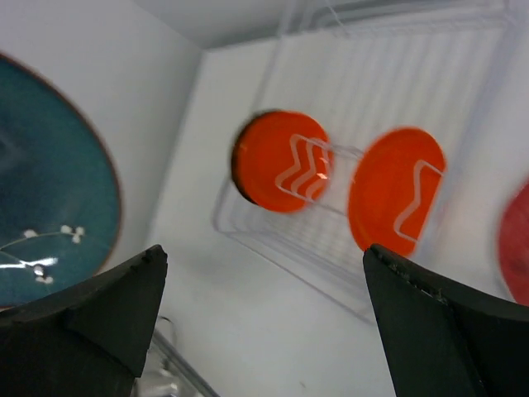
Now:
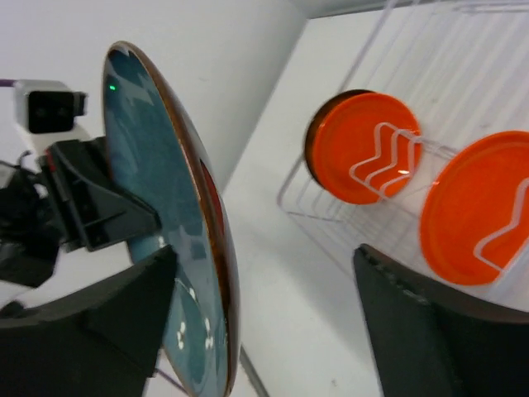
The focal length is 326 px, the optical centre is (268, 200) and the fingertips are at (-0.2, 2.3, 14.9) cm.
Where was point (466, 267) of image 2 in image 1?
[391, 245]
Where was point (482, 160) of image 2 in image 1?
[384, 154]
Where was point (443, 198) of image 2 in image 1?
[361, 192]
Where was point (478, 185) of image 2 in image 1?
[385, 175]
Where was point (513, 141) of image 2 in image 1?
[403, 135]
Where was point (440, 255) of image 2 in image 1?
[370, 240]
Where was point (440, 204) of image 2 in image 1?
[360, 197]
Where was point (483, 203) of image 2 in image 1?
[392, 189]
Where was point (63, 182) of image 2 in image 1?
out of view
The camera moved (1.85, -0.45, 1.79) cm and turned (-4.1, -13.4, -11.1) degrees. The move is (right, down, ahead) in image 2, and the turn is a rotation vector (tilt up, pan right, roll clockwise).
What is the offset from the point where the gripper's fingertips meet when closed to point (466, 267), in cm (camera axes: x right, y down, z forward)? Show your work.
Same point in image 1: (391, 245)
Lens distortion: small
With the camera's turn undone = (391, 245) rotated by (4.1, 13.4, 11.1) degrees = (475, 259)
Shift in x = 475 − 466 = 9 px, too small to triangulate
Estimated depth ≈ 30.5 cm
Right of the camera ≈ 18.8 cm
Down from the camera ≈ 6.3 cm
From the fingertips = (right, down, depth) − fingertips = (18.8, 6.3, 30.5) − (-0.2, 2.3, 14.9) = (19.0, 4.0, 15.6) cm
Between the fingers? no
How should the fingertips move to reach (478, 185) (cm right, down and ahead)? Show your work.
Same point in image 1: (385, 175)
Lens distortion: small
With the camera's turn undone = (385, 175) rotated by (4.1, 13.4, 11.1) degrees = (487, 181)
Shift in x = 487 − 478 = 9 px, too small to triangulate
Estimated depth ≈ 28.5 cm
Right of the camera ≈ 18.6 cm
Down from the camera ≈ -1.3 cm
From the fingertips = (right, down, depth) − fingertips = (18.6, -1.3, 28.5) − (-0.2, 2.3, 14.9) = (18.8, -3.6, 13.6) cm
Between the fingers? no
